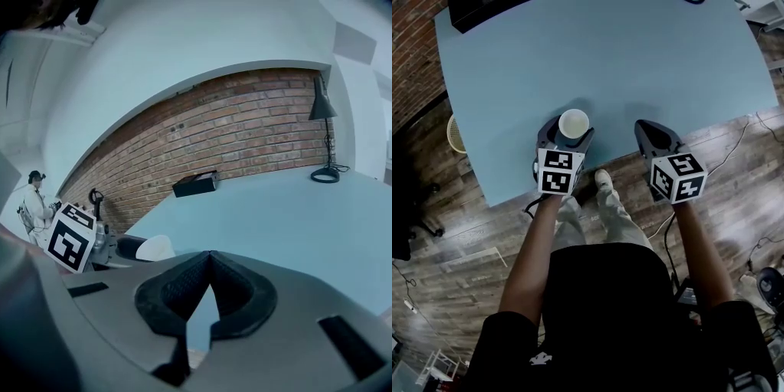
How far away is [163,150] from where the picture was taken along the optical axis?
33.74 inches

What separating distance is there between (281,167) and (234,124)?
0.420m

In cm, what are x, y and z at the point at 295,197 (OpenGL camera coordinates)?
(35.5, -0.5, -32.6)

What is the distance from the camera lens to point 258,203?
38.5 cm

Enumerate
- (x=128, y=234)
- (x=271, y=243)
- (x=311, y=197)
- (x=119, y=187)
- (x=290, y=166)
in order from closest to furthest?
1. (x=271, y=243)
2. (x=311, y=197)
3. (x=128, y=234)
4. (x=290, y=166)
5. (x=119, y=187)

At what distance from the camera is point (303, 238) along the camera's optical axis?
0.600 ft

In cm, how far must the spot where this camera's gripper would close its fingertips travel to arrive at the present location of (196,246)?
20.4

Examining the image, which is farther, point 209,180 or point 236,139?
point 236,139

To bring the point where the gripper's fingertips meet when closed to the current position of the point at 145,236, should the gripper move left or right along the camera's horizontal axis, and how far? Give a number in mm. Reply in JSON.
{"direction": "left", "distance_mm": 197}

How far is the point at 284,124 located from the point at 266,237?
0.729m

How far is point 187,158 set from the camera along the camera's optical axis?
825 millimetres

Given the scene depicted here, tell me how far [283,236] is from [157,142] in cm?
95.5

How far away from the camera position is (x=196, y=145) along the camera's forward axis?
0.765 meters

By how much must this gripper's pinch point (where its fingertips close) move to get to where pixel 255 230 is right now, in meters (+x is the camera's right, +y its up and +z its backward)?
(0.148, -0.039, -0.168)

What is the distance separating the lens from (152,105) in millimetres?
739

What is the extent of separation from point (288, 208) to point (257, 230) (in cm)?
13.8

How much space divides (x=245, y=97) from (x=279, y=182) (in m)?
0.563

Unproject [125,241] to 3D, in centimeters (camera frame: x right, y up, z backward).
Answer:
(-15.2, -9.4, -22.3)

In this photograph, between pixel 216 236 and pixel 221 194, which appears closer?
pixel 216 236

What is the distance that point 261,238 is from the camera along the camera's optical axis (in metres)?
0.240

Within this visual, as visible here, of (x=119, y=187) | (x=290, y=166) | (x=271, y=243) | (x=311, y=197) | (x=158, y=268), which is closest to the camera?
(x=158, y=268)

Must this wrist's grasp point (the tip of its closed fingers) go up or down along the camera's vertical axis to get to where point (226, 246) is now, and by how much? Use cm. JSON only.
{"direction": "down", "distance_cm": 7.1}

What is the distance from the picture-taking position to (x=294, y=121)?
49.5 cm

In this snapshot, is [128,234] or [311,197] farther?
[128,234]

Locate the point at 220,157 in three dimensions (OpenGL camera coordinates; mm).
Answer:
(160, 258, -750)

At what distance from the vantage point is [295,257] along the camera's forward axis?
0.159 m

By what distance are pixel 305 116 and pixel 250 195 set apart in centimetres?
68.5
